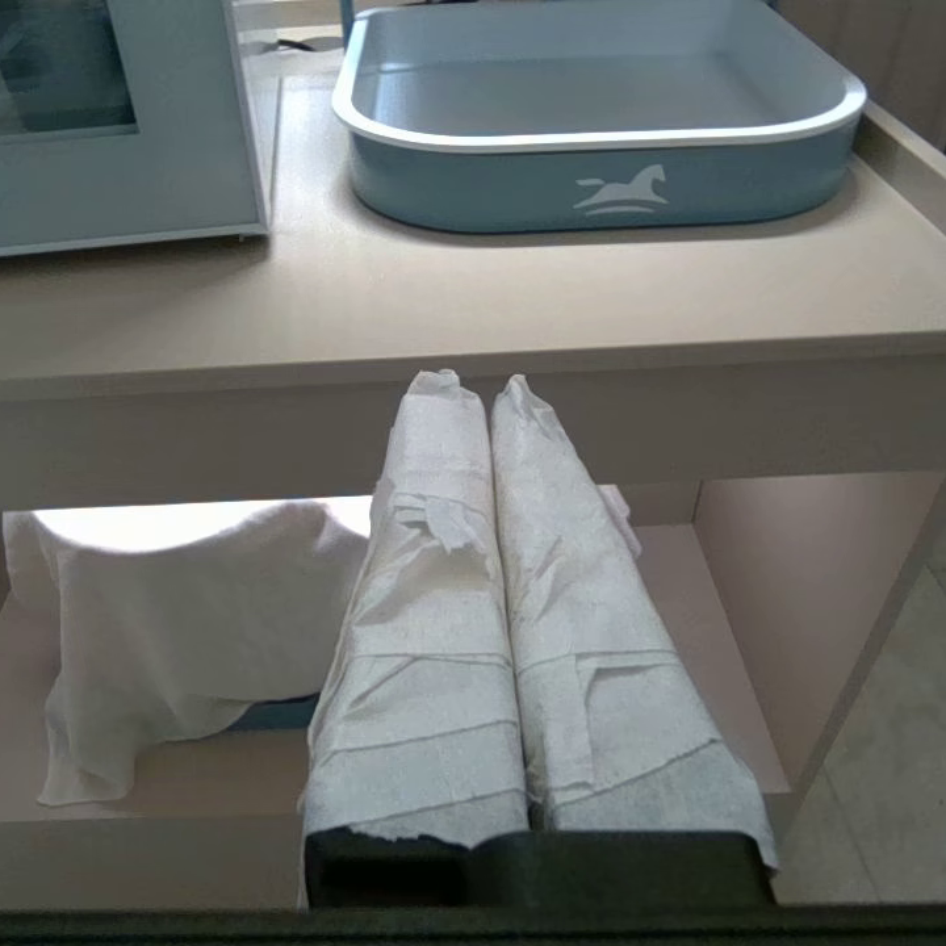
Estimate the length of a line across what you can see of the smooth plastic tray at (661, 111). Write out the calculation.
Physical size: about 31.8 cm
Edge pixels: (344, 123), (864, 104)
Size in pixels = sqrt((864 - 344)^2 + (123 - 104)^2) = 520 px
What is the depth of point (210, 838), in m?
0.81
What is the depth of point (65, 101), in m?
0.46
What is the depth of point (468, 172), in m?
0.51
